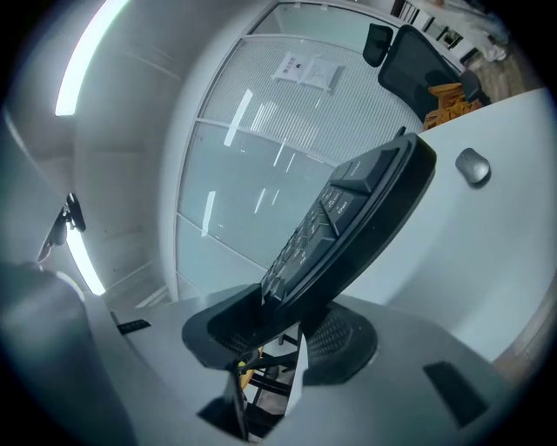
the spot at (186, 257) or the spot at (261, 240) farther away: the spot at (186, 257)
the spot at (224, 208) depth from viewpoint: 46.0 inches
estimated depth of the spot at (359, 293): 38.7 inches
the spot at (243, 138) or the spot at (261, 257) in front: the spot at (243, 138)
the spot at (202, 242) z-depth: 53.8 inches
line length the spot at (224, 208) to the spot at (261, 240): 18.2 inches
